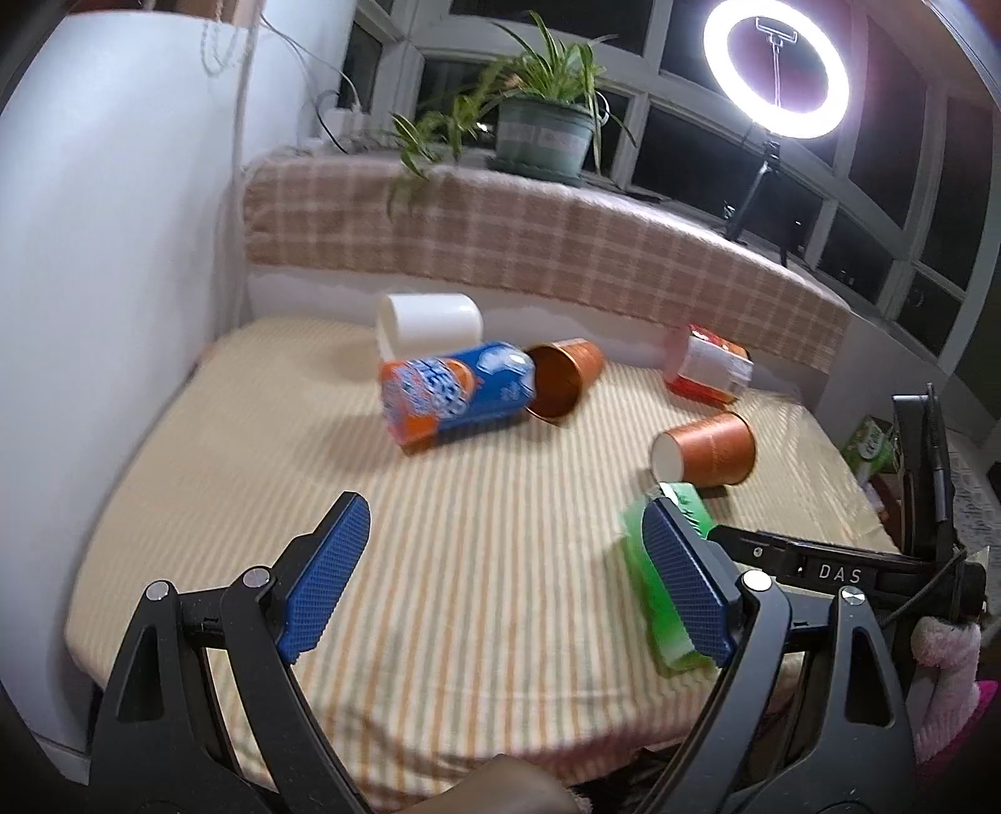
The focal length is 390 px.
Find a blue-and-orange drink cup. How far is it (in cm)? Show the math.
Location: (485, 382)
Edge pixels: (452, 354), (465, 424)
Size in pixels = sqrt((465 - 452)**2 + (424 - 354)**2) = 71 px
Real size ~ 5.6 cm
Depth = focal length * real size / size in pixels = 390 * 5.6 / 71 = 30.8 cm
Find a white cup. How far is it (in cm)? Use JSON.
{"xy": [415, 326], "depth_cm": 35.0}
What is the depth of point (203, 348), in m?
0.371
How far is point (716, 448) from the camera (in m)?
0.286
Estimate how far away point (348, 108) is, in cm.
47.7
